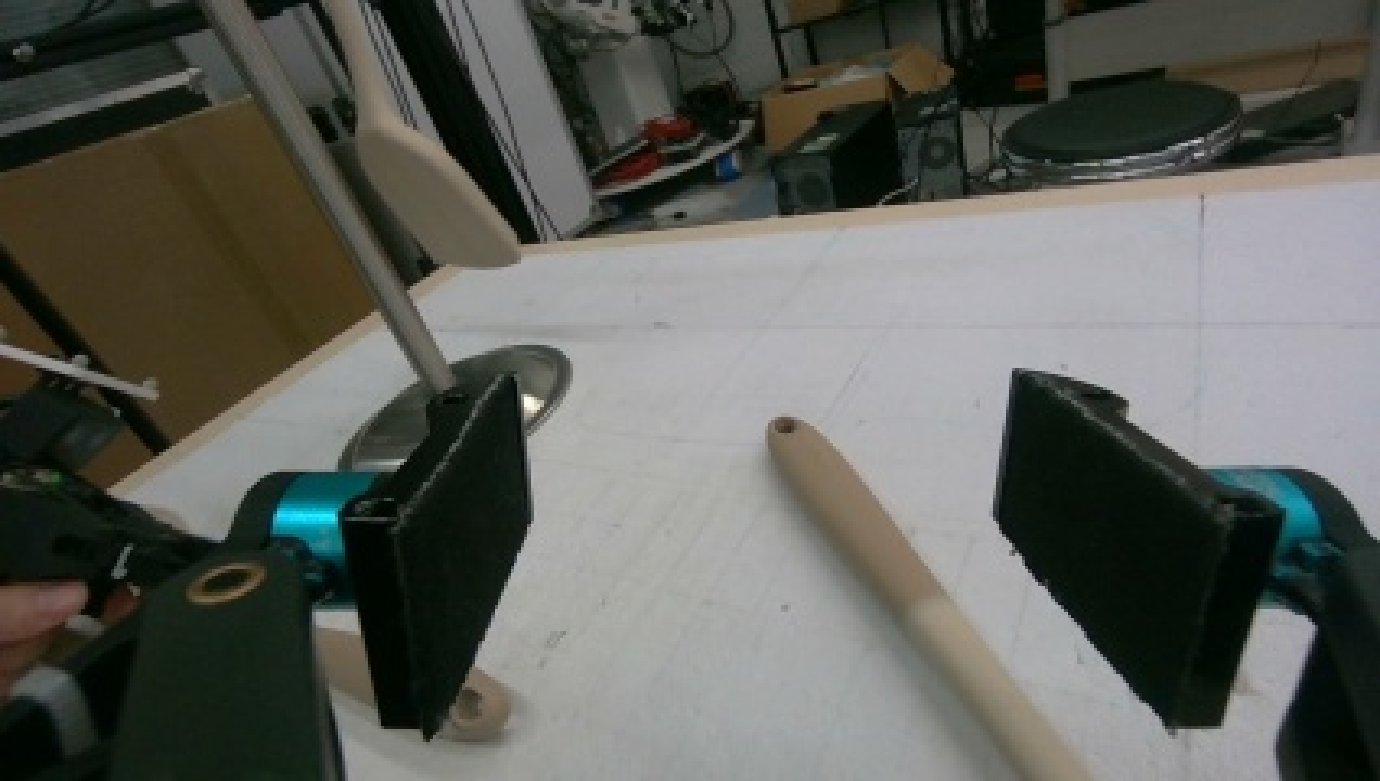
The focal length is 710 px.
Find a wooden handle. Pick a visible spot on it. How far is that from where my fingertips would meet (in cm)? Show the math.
Where the fingertips would meet: at (746, 430), depth ≈ 11.2 cm
Wooden handle: at (844, 509), depth ≈ 23.6 cm
Ahead = object depth - fingertip depth = 23.6 - 11.2 = 12.4 cm
Right of the fingertips ≈ 4.2 cm
Down from the fingertips ≈ 3.4 cm
Total distance = √(ahead² + right² + down²) = √(12.4² + 4.2² + 3.4²) = 13.5 cm
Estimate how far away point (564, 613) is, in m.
0.26
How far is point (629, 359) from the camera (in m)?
0.41
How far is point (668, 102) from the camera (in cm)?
346.5
